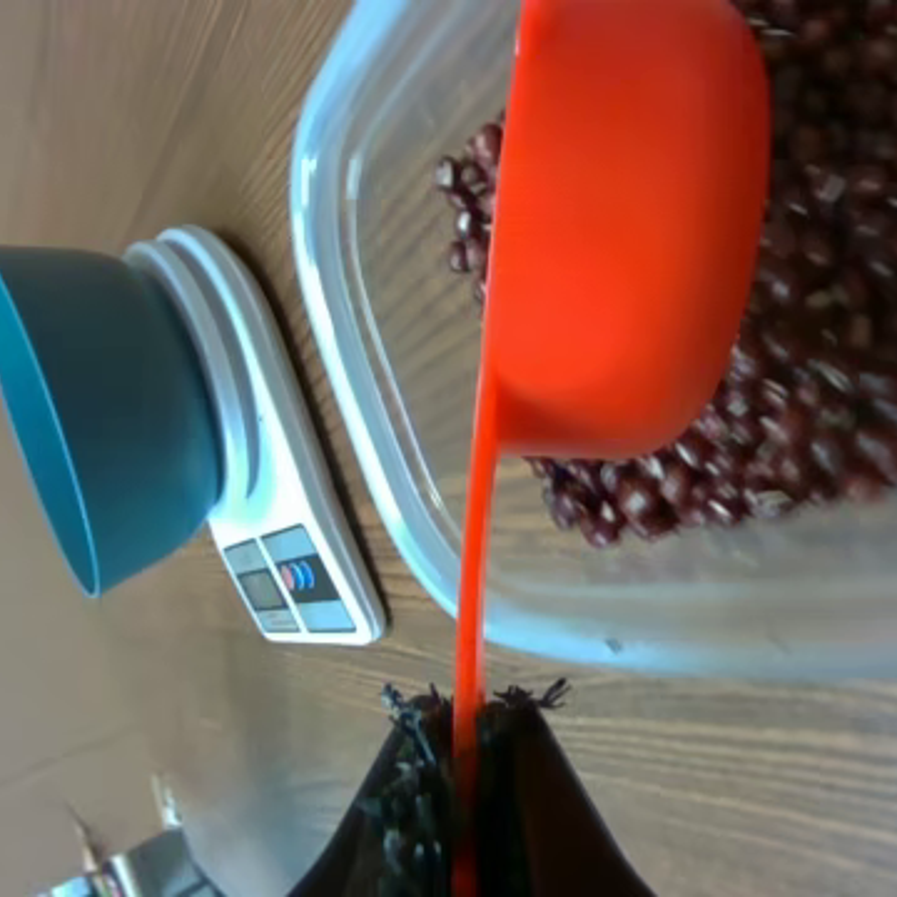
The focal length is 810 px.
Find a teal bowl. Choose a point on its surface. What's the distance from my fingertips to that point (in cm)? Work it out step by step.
Where the fingertips would meet: at (492, 741), depth ~ 9.5 cm
Teal bowl: at (83, 327), depth ~ 31.7 cm
Ahead = object depth - fingertip depth = 31.7 - 9.5 = 22.2 cm
Right of the fingertips ~ -16.1 cm
Down from the fingertips ~ -8.1 cm
Distance = sqrt(ahead**2 + right**2 + down**2) = sqrt(22.2**2 + (-16.1)**2 + (-8.1)**2) = 28.6 cm
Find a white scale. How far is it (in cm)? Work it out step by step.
Location: (277, 522)
Opposite edges: (168, 229), (324, 641)
Span in the image = sqrt((324 - 168)**2 + (641 - 229)**2) = 441 px
Real span ~ 21.1 cm
Depth = focal length * real span / span in the image = 810 * 21.1 / 441 = 38.8 cm
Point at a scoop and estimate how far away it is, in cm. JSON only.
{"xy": [631, 188], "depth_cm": 9.4}
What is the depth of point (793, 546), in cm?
14.0
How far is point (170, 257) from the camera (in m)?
0.36
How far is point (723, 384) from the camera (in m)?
0.14
